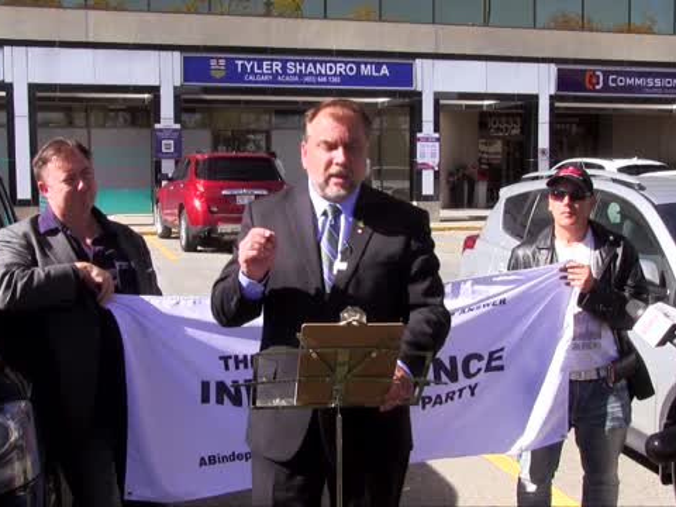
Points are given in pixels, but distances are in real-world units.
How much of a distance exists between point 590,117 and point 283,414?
33.4 metres

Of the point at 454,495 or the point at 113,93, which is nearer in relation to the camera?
the point at 454,495

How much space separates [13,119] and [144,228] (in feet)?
13.5

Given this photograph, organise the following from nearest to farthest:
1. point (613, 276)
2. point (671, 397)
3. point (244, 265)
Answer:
point (244, 265) → point (613, 276) → point (671, 397)

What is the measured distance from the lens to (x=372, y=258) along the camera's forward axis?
2.81 metres

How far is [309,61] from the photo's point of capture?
23.9 meters

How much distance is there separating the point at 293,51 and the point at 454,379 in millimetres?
20725

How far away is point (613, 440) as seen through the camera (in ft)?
12.2

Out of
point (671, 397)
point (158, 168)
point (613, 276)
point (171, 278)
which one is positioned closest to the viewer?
point (613, 276)

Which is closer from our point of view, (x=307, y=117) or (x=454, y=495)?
(x=307, y=117)

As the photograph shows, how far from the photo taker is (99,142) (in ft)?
91.9

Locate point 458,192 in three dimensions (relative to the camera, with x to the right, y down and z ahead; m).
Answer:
(4.26, -2.17, 31.43)

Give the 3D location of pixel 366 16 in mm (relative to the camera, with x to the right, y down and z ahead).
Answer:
(842, -6923, 25902)

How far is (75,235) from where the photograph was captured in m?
3.45

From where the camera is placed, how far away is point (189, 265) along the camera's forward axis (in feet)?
48.0

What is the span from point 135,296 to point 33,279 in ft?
2.46

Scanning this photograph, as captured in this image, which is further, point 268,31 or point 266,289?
point 268,31

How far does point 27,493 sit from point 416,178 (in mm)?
22262

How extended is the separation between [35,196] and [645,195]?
19.1m

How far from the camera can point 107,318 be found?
11.9 ft

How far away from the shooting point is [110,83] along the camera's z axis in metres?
22.6

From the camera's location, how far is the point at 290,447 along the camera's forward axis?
9.23 feet

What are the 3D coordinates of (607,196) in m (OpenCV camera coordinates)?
(1.74, -0.37, 5.71)
